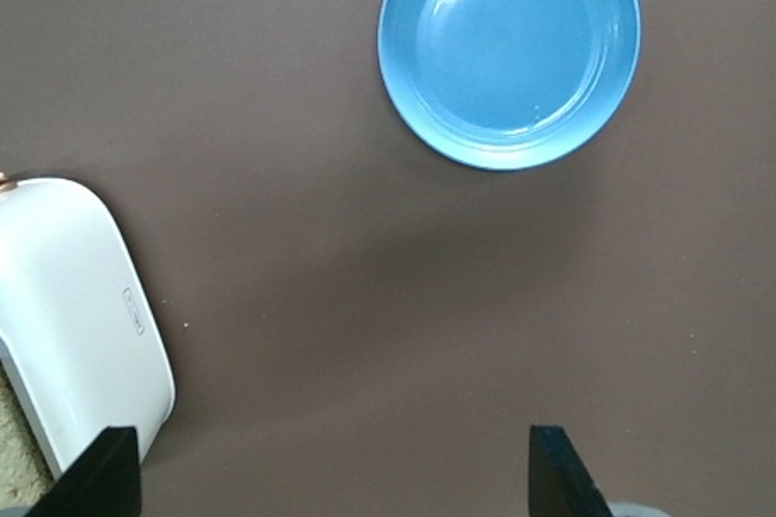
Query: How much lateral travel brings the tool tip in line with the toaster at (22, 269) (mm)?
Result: From here, 201 millimeters to the left.
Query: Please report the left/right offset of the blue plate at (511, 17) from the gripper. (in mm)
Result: Approximately 112 millimeters to the right.
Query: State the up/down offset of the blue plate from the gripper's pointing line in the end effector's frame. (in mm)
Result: I'd say 162 millimeters up.
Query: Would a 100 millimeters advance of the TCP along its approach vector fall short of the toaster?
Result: yep
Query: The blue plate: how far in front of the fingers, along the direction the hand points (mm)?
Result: Looks like 359 millimeters.
